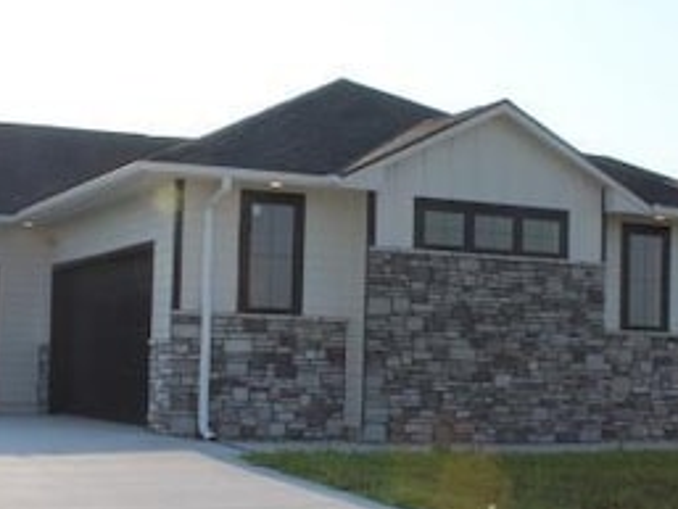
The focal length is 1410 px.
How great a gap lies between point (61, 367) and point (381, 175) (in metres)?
7.57

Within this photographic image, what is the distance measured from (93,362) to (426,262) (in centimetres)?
589

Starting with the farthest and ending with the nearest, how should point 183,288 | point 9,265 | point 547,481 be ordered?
point 9,265 → point 183,288 → point 547,481

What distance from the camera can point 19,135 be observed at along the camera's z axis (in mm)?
25899

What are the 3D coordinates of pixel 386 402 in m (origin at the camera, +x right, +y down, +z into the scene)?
(0.59, 1.85, 17.62)

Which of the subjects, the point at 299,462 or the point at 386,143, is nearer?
the point at 299,462

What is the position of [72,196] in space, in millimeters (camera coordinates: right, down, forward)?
(-3700, -806, 19413)

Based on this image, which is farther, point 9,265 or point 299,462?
point 9,265

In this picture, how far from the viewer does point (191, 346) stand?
16.9 metres

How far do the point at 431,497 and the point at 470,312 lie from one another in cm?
657

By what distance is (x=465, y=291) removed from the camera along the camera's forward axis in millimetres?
18117

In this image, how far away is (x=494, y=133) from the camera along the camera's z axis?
18338 millimetres

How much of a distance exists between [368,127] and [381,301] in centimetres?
306

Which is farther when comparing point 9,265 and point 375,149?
point 9,265

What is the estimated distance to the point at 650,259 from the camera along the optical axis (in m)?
20.2

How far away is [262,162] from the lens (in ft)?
56.5

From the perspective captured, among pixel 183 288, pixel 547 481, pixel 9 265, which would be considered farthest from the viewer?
pixel 9 265

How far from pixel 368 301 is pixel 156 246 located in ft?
9.07

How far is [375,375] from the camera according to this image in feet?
57.7

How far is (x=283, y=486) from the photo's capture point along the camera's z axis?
12210 mm

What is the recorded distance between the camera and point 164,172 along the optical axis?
16.5 m

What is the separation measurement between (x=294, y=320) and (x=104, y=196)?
3713 millimetres

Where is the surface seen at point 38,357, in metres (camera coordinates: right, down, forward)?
(-4.96, 1.70, 22.98)
